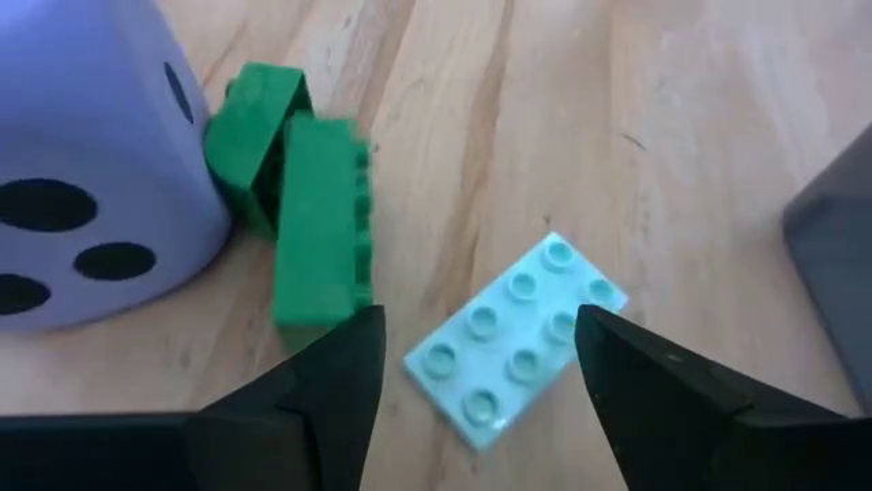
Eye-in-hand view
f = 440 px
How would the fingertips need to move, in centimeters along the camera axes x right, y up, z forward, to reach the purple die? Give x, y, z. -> (-8.5, 2.5, -0.8)
